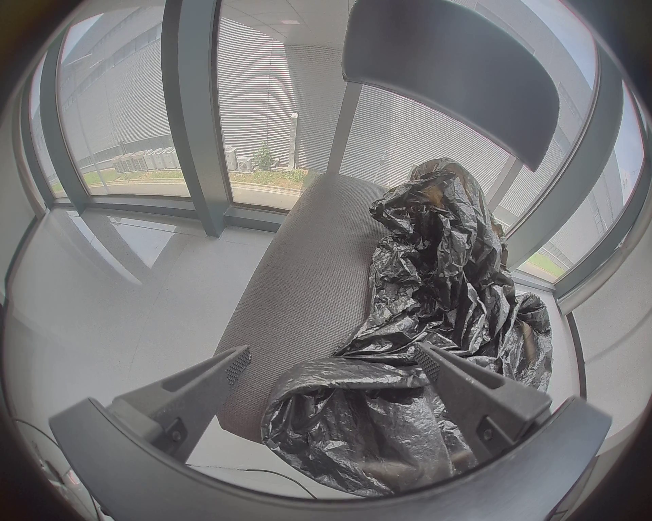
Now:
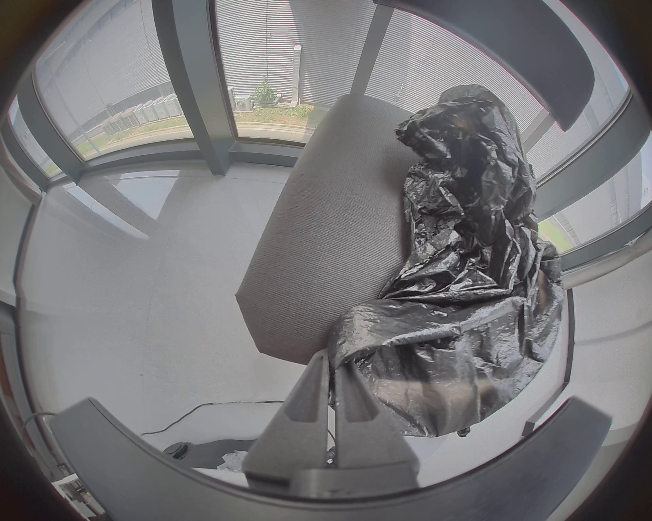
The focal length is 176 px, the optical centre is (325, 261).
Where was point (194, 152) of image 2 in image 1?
[191, 212]
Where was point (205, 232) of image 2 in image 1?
[194, 292]
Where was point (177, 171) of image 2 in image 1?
[174, 226]
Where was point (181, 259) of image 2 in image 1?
[168, 316]
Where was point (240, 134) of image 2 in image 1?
[235, 200]
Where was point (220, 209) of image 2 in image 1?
[211, 270]
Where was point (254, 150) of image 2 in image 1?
[247, 215]
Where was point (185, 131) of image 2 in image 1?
[185, 190]
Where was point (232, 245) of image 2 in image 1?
[220, 307]
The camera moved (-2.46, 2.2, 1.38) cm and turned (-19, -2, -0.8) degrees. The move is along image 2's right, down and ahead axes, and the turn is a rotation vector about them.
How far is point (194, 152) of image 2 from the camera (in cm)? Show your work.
Match in image 1: (191, 212)
Lens distortion: too large to triangulate
Depth ≈ 57.6 cm
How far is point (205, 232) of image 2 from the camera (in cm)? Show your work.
Match in image 1: (194, 292)
Lens distortion: too large to triangulate
Depth ≈ 54.3 cm
